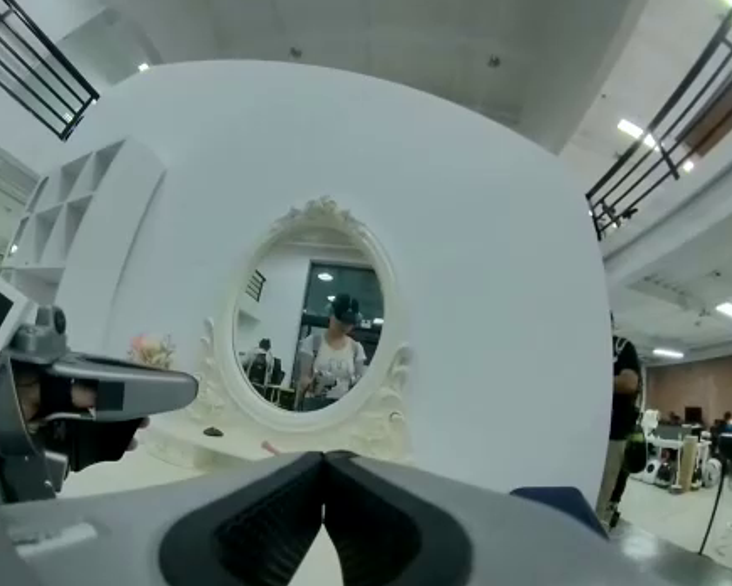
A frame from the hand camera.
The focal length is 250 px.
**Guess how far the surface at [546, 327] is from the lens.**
736 millimeters

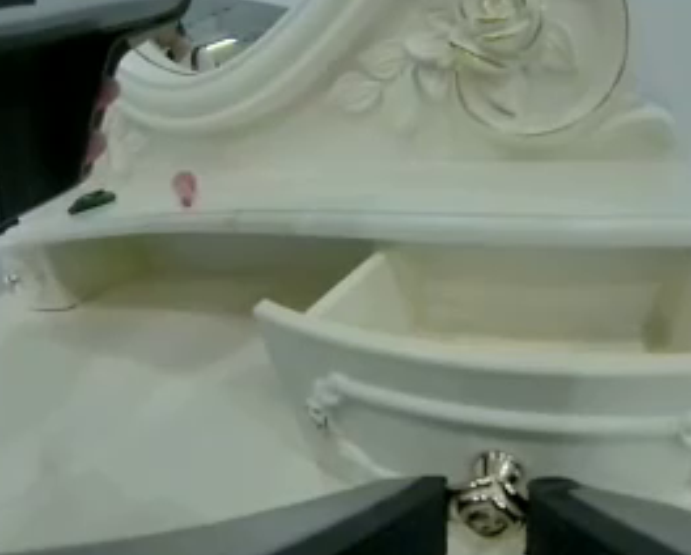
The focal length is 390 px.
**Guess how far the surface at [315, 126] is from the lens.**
318 millimeters

